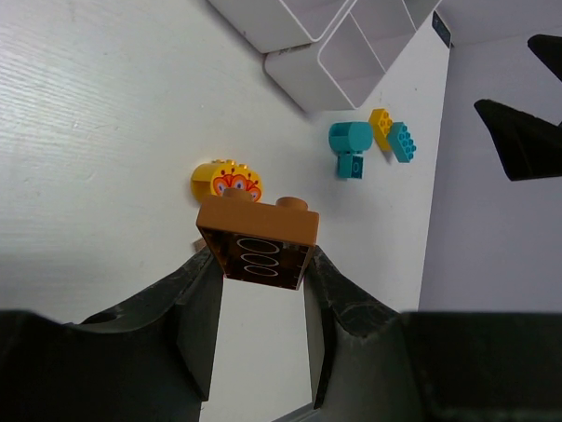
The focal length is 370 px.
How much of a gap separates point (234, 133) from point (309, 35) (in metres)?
0.115

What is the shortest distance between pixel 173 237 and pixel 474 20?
0.757 metres

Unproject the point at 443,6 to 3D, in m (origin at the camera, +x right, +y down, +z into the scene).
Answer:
(0.315, -0.397, 0.705)

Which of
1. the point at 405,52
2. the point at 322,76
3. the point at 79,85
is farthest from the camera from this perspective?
the point at 405,52

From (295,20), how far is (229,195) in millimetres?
272

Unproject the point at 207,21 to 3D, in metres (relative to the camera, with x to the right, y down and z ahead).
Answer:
(-0.068, -0.173, 0.331)

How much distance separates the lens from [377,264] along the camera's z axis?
62.6 cm

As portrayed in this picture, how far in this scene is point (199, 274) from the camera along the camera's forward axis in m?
0.106

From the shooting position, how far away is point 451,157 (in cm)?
82.2

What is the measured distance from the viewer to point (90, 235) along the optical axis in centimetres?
27.4

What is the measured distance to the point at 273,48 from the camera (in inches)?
14.39

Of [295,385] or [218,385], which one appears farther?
[295,385]

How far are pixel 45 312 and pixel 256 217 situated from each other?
9.41 inches

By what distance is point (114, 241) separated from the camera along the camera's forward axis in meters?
0.288

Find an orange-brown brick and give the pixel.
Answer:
[258, 240]

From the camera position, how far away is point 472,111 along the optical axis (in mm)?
801

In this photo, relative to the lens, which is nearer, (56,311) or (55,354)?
(55,354)

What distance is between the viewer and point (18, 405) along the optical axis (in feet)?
0.120
